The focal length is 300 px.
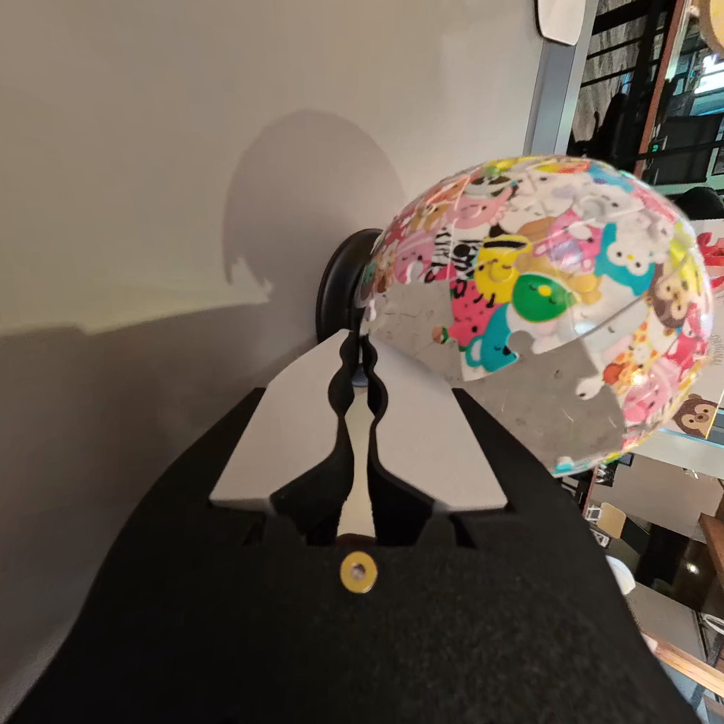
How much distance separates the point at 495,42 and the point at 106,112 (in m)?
0.273

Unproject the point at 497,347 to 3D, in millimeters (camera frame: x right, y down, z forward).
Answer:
(35, -4, 79)

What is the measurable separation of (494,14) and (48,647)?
0.399 meters

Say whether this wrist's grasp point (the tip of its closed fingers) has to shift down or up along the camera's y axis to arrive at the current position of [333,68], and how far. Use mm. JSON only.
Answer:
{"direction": "up", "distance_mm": 112}

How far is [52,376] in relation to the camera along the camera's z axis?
8.3 cm

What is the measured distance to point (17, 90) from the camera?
0.225 ft

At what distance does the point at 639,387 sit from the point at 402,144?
16.5 cm

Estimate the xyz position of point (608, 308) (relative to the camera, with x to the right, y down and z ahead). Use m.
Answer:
(0.059, -0.013, 0.072)

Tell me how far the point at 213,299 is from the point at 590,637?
126mm

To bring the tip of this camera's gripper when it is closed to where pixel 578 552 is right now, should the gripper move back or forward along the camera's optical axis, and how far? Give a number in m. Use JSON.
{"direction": "back", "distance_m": 0.087}

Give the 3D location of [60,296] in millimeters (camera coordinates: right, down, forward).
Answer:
(-80, -17, 81)

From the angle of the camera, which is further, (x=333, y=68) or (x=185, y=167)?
(x=333, y=68)

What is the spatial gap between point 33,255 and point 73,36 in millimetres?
53

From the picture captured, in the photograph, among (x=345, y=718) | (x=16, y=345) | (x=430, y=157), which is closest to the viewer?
(x=345, y=718)

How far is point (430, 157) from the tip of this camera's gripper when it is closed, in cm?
13.6

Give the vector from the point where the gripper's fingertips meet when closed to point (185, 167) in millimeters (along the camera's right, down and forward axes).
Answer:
(-55, -51, -47)

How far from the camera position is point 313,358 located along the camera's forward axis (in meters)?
0.107

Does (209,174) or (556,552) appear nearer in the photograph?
(556,552)

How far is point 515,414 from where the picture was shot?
0.280 feet

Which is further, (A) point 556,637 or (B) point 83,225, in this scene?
(B) point 83,225

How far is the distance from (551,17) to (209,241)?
392mm

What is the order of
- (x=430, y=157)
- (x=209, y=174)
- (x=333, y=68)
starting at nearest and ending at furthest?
(x=209, y=174)
(x=333, y=68)
(x=430, y=157)

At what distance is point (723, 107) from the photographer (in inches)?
136.82

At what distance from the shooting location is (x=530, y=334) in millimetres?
76

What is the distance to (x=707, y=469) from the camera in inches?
174.62

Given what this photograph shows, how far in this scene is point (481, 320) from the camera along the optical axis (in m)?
0.080

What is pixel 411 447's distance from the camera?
0.075 meters
